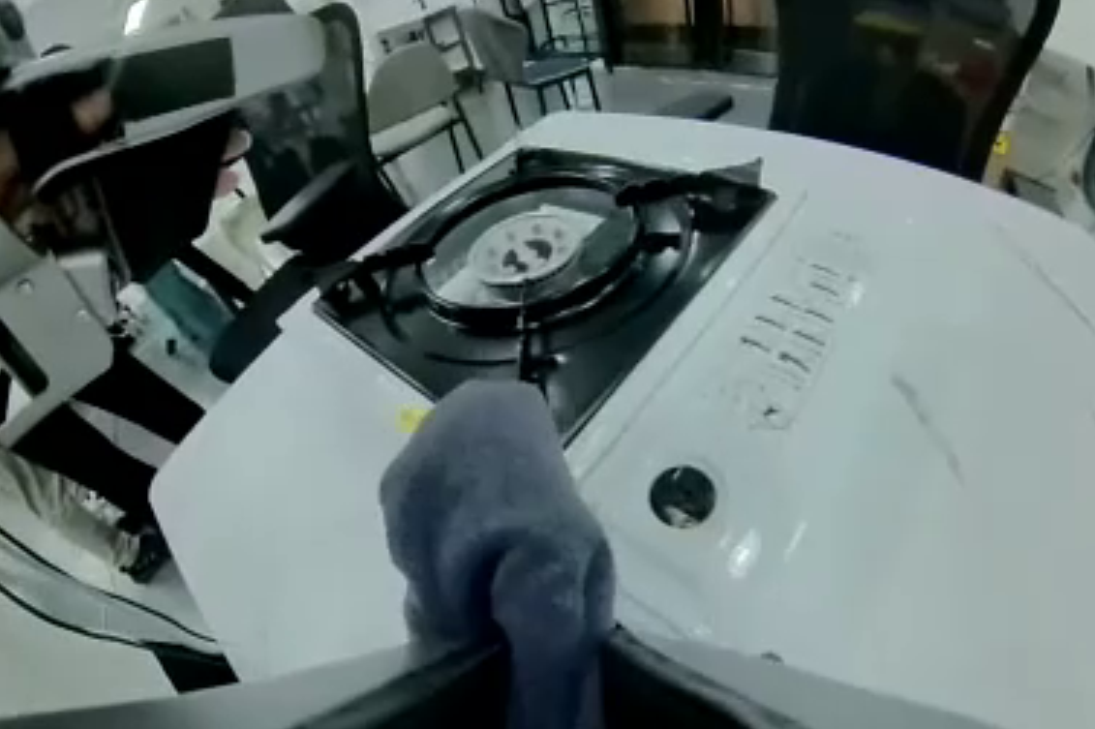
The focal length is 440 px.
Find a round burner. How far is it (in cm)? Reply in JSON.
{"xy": [527, 248], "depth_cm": 25.3}
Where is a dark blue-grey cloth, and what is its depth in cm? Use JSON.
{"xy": [501, 550], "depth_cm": 9.8}
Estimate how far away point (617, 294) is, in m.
0.204
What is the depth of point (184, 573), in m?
0.263
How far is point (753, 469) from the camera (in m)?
0.143
